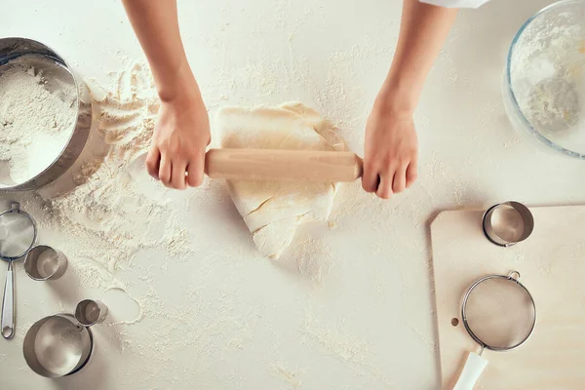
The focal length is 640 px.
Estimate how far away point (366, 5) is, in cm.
111.6
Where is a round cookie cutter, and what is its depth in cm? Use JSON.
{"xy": [508, 223], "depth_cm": 103.4}
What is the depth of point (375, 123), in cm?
100.6
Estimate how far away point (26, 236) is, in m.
1.06
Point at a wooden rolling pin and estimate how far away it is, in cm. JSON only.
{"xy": [283, 165], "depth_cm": 94.6}
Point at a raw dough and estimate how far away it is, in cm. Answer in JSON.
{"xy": [271, 196], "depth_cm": 100.3}
